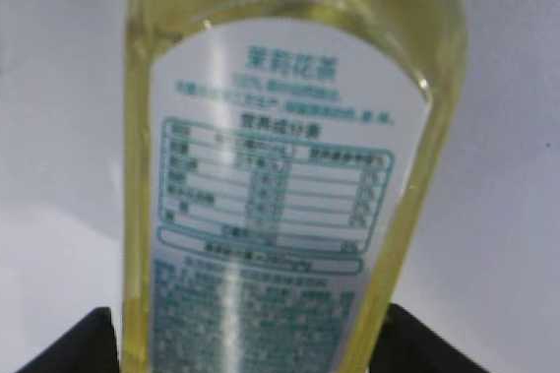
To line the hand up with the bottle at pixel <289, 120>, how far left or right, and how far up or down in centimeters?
0.7cm to the right, then 5.7cm up
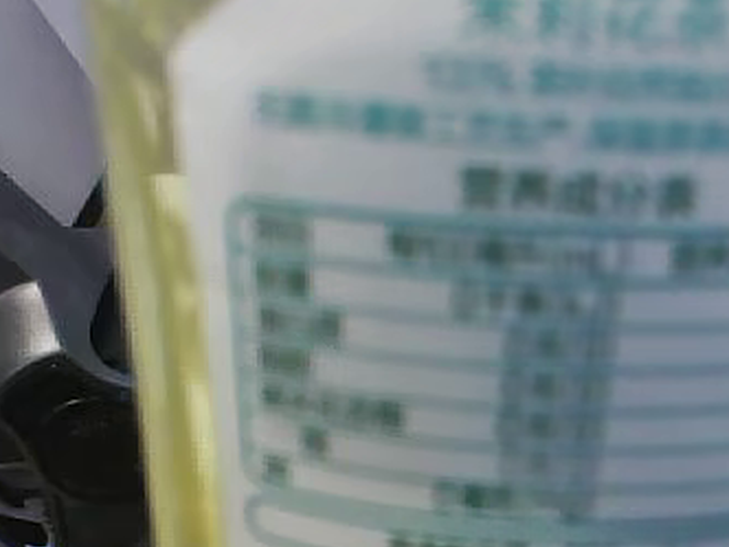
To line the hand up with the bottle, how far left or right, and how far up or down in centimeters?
0.3cm to the right, then 5.8cm up
